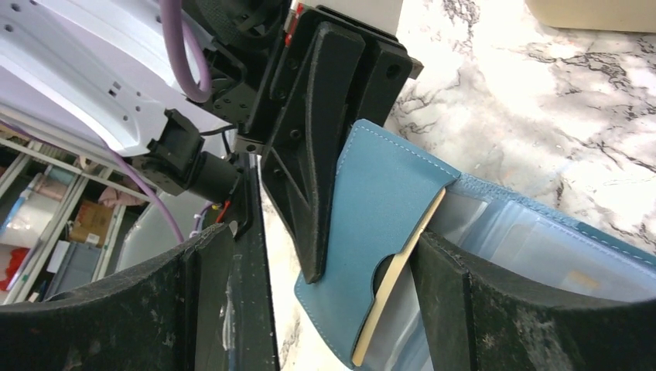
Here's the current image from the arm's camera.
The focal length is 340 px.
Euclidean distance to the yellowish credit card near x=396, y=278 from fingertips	4cm.
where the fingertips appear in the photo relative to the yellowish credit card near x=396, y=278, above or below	Above.
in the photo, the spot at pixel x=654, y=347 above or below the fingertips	Below.
